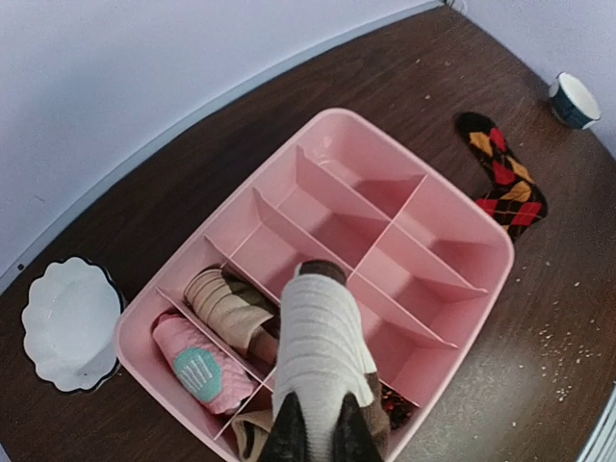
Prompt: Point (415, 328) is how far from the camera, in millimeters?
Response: 278

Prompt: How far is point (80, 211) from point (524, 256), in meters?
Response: 0.574

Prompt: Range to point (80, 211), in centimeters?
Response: 33.0

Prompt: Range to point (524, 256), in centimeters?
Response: 37.0

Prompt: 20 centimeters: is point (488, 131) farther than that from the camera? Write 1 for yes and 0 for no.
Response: 1

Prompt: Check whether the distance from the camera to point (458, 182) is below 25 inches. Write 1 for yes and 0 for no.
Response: 1

